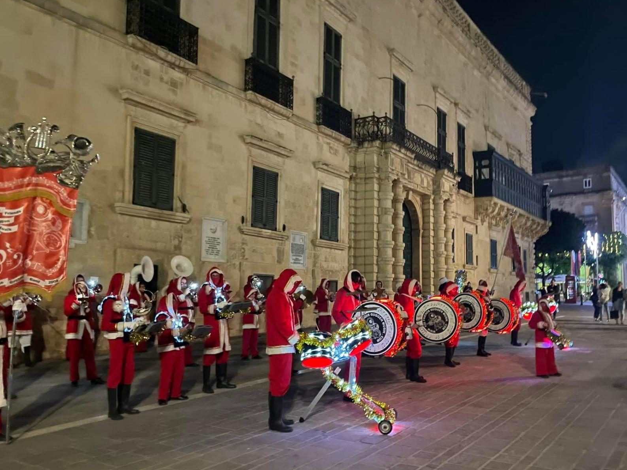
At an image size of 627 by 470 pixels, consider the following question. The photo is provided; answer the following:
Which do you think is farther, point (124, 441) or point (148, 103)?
point (148, 103)

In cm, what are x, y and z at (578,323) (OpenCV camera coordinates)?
(1267, 420, 2423)

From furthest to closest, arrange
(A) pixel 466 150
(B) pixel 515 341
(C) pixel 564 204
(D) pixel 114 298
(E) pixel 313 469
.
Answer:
1. (C) pixel 564 204
2. (A) pixel 466 150
3. (B) pixel 515 341
4. (D) pixel 114 298
5. (E) pixel 313 469

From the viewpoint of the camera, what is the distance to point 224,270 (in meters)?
15.2

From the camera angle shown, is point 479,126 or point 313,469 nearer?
point 313,469

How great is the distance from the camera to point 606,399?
7.91 m

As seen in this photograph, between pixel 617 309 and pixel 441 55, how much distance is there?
15.7 m

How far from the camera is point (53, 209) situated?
638 cm

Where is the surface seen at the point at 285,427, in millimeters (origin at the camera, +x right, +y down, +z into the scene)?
(-329, 2298, 6172)

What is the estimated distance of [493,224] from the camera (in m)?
32.4

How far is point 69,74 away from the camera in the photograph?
11.9 meters

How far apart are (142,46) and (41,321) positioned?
6.92 metres

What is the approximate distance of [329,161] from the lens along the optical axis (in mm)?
19537

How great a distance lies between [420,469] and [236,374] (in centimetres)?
601

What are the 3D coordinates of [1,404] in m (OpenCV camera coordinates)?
(-3.41, 1.86, 5.81)

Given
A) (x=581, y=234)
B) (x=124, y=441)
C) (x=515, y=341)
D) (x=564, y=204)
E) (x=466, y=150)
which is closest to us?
(x=124, y=441)

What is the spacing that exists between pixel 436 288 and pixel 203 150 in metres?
14.2

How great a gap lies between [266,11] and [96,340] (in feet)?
37.6

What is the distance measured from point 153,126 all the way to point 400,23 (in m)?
15.4

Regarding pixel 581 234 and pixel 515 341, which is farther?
pixel 581 234

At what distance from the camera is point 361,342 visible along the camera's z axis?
6.46 meters

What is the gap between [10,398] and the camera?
7.12 meters

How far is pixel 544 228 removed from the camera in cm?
3935
